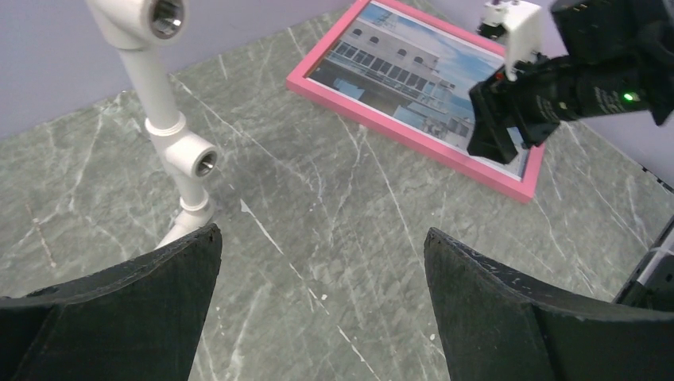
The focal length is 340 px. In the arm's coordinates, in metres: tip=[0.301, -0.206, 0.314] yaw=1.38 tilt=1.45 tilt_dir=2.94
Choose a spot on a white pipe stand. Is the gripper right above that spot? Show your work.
White pipe stand: at (141, 24)
Spot straight below the gripper: (298, 340)
Error right in the picture ≈ -0.107 m
Error up in the picture ≈ 0.116 m
Picture right, in the arm's axes = (cos(yaw), sin(yaw)) = (cos(1.38), sin(1.38)) = (0.190, 0.982)
Picture up, in the arm's axes = (-sin(yaw), cos(yaw)) = (-0.982, 0.190)
Move = error right * picture right + error up * picture up = -0.107 * (0.190, 0.982) + 0.116 * (-0.982, 0.190) = (-0.134, -0.083) m
Goal = tip + move = (0.301, -0.206) + (-0.134, -0.083) = (0.167, -0.289) m
Length of the move = sqrt((-0.134)^2 + (-0.083)^2) = 0.158 m
Lined up (within 0.02 m)? 0.158 >= 0.02, so no
